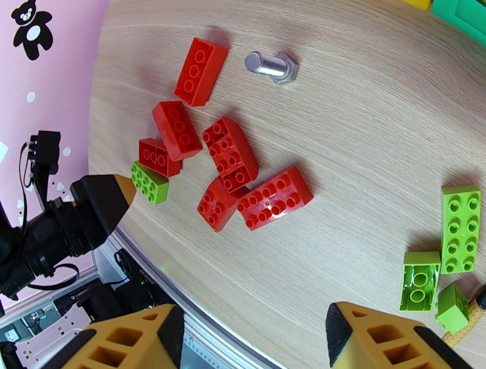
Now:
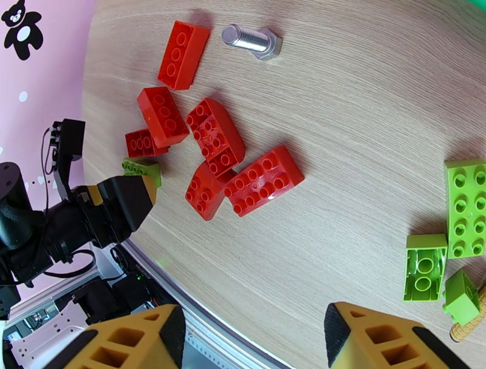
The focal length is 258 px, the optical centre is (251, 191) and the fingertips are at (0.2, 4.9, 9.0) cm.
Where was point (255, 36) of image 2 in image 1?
[275, 62]
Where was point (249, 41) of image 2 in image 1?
[270, 68]
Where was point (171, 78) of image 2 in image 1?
[188, 94]
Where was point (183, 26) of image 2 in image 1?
[202, 44]
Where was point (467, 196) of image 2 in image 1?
[460, 220]
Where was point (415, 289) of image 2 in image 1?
[410, 300]
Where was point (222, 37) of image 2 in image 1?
[244, 62]
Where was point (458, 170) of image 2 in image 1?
[454, 196]
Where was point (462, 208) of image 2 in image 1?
[455, 230]
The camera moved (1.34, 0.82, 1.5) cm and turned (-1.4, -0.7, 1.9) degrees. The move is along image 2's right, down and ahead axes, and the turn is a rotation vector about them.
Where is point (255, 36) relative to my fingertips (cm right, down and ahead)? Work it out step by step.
Same point in image 1: (275, 62)
Lens distortion: too large to triangulate
Depth by eye ≈ 14.9 cm
Right of the camera ≈ 0.3 cm
Down from the camera ≈ -10.5 cm
From the fingertips = (right, down, depth) - fingertips = (0.3, -10.5, 14.9) - (0.2, 4.9, 9.0) = (0.1, -15.4, 5.9) cm
Would closing now pinch that exact spot? no
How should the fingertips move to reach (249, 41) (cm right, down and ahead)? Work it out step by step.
Same point in image 1: (270, 68)
Lens distortion: too large to triangulate
Depth by eye ≈ 14.7 cm
Right of the camera ≈ -0.1 cm
Down from the camera ≈ -9.8 cm
From the fingertips = (right, down, depth) - fingertips = (-0.1, -9.8, 14.7) - (0.2, 4.9, 9.0) = (-0.3, -14.7, 5.7) cm
Would closing now pinch that exact spot? no
